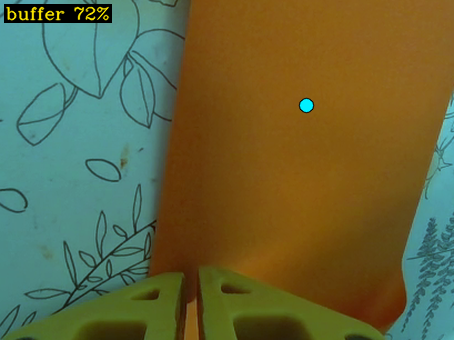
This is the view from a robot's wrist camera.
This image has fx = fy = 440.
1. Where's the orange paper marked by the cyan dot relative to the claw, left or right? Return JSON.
{"answer": "right"}
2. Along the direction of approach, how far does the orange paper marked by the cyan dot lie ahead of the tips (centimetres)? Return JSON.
{"answer_cm": 1.9}
